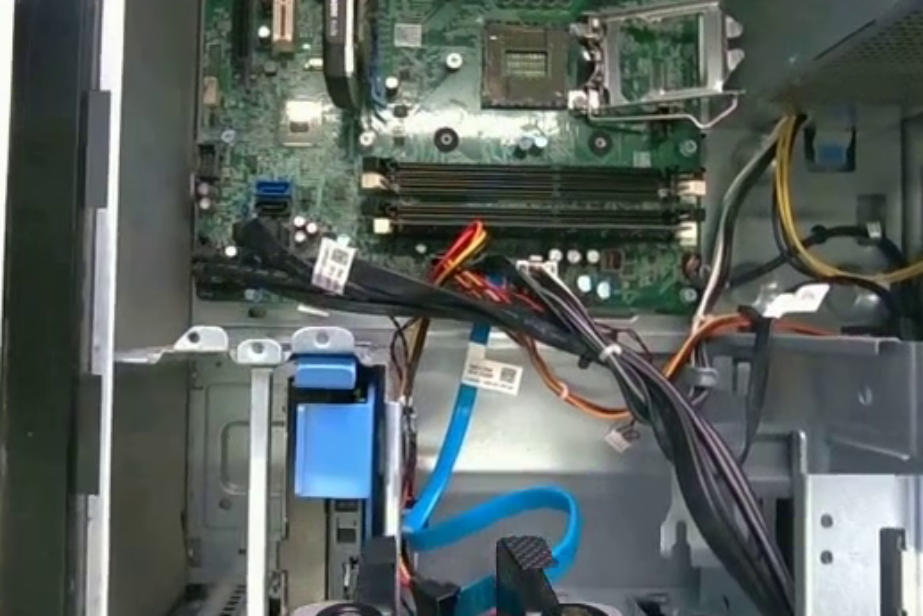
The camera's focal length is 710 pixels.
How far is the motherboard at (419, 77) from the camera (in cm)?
33.5
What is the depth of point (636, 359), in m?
0.28
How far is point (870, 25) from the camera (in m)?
0.24
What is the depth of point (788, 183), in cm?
35.6
